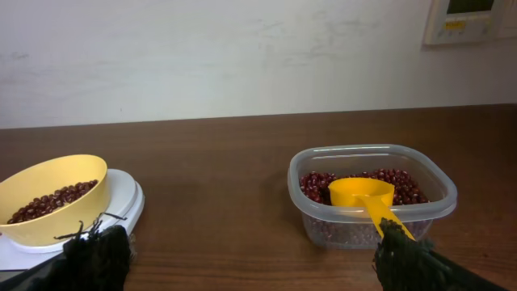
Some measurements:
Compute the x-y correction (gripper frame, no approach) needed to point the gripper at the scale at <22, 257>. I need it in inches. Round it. In the gripper's frame, pointing the fingers straight at the scale at <22, 257> calls for a shift of 10in to the left and 6in down.
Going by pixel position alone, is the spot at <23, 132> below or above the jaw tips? In the photo, the spot at <23, 132> is above the jaw tips.
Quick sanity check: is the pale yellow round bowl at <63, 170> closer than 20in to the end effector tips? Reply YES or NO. YES
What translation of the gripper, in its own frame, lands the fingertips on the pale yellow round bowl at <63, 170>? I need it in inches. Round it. It's 10in to the left, 4in down and 9in forward.
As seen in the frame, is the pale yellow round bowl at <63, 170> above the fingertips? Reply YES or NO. YES.
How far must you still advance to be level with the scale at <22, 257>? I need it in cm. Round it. Around 13cm to go.
